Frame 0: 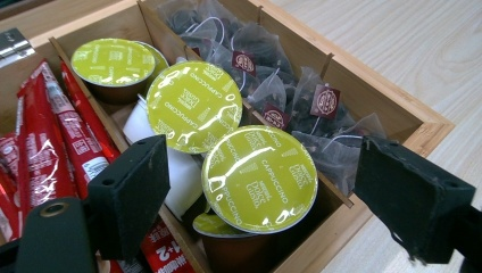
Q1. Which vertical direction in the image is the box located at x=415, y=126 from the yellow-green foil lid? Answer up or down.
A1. up

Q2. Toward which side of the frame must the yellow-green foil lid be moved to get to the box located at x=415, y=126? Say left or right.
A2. right

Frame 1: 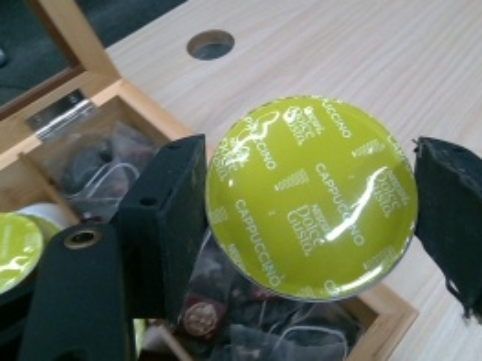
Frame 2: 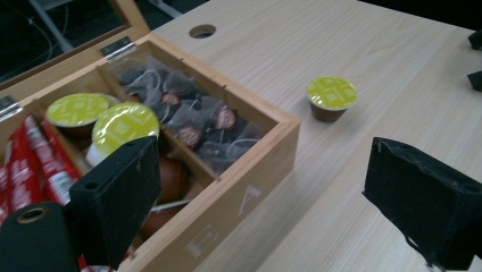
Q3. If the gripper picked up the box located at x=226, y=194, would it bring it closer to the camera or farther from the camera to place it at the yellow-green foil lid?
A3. farther

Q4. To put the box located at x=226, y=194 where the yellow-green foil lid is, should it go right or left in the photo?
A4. right

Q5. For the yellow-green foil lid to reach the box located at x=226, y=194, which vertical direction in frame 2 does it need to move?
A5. down

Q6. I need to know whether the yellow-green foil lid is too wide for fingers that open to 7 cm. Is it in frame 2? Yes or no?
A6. no

